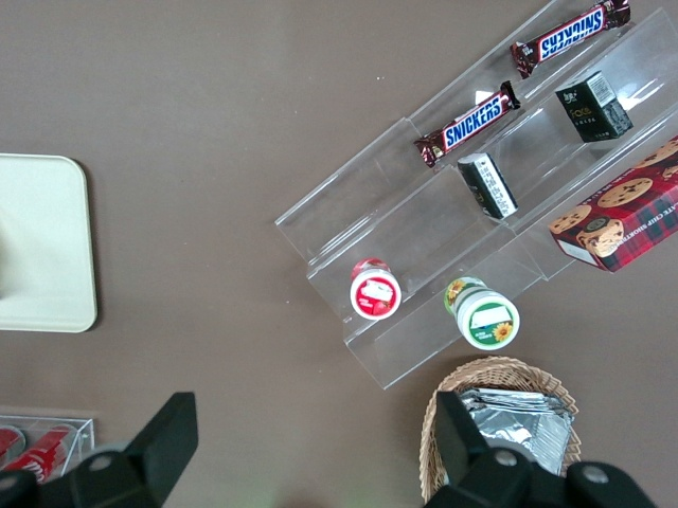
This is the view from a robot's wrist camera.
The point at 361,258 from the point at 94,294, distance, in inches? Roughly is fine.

About 15 inches apart.

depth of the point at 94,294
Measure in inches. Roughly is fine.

Around 24 inches.

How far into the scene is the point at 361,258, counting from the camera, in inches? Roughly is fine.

It's roughly 23 inches from the lens.

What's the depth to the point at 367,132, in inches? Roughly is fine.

The depth is 22 inches.

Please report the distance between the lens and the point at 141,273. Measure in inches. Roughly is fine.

Approximately 24 inches.

